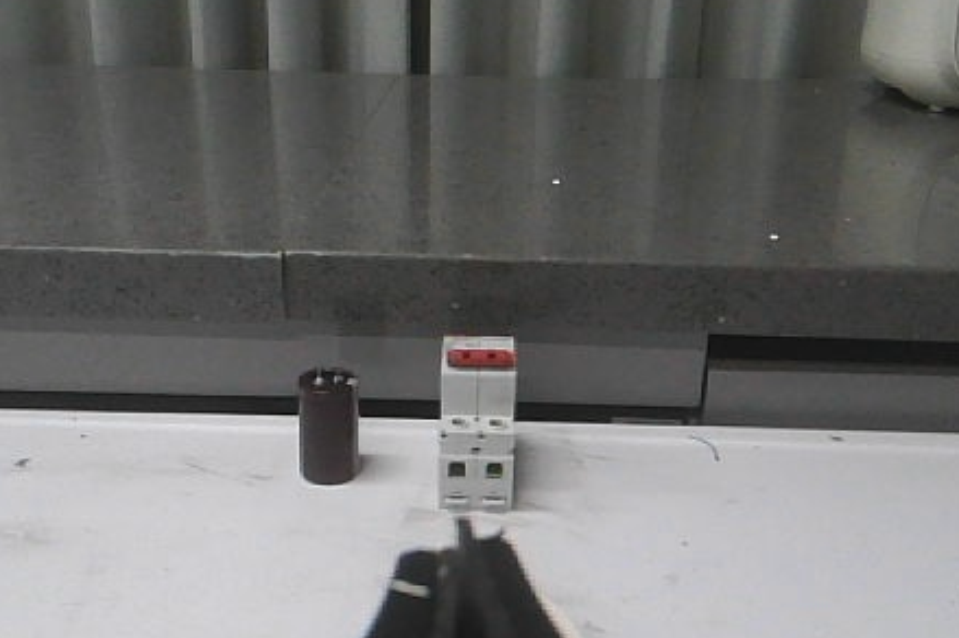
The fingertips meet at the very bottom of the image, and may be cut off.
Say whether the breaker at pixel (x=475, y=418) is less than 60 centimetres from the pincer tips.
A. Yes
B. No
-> A. Yes
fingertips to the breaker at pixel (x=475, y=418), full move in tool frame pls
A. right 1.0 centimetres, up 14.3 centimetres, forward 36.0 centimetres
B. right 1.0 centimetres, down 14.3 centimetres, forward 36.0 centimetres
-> B. right 1.0 centimetres, down 14.3 centimetres, forward 36.0 centimetres
